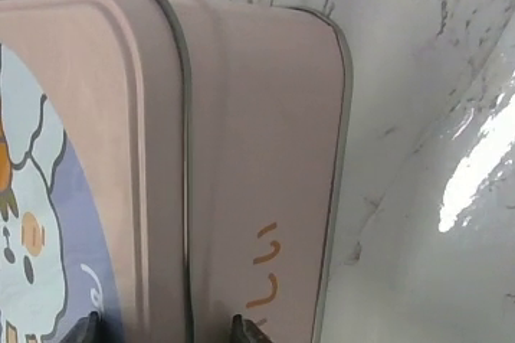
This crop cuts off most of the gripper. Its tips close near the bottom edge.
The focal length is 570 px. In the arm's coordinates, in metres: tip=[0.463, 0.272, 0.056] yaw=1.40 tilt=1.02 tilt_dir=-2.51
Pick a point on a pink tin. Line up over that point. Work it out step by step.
Pink tin: pixel (135, 139)
Where the gripper would land: (168, 334)
Offset right in the picture ≈ 0.014 m (as if seen from straight overhead; perspective puts the point's pixel left of the landing spot)
Offset up in the picture ≈ 0.051 m
Picture right, in the arm's axes = (cos(yaw), sin(yaw)) = (cos(1.40), sin(1.40)) = (0.170, 0.985)
Picture up, in the arm's axes = (-sin(yaw), cos(yaw)) = (-0.985, 0.170)
Move = offset right × picture right + offset up × picture up = 0.014 × (0.170, 0.985) + 0.051 × (-0.985, 0.170) = (-0.048, 0.022) m
Target = tip + move = (0.463, 0.272) + (-0.048, 0.022) = (0.415, 0.294) m
Distance to move = √((-0.048)² + 0.022²) = 0.053 m
Lined up already (within 0.02 m)? 0.053 ≥ 0.02, so no
